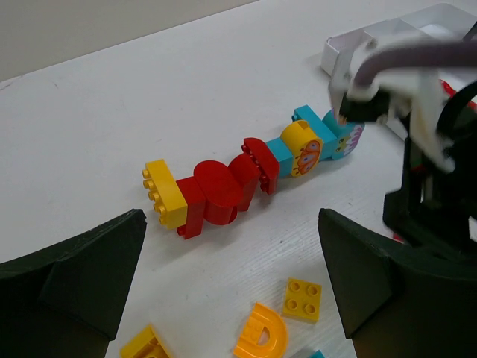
(1) Gripper stays still; the yellow brick near (x=302, y=294) moves. Left or right in the image to align?
Solution: left
(2) In the camera image, is the yellow brick near (x=302, y=294) up or down from the red block near (x=242, y=167)?
Solution: down
(3) Along the gripper's pointing axis, does a displacement of 6.3 centimetres leave the fingertips short of the plane level with the red block near (x=242, y=167)?
Solution: yes
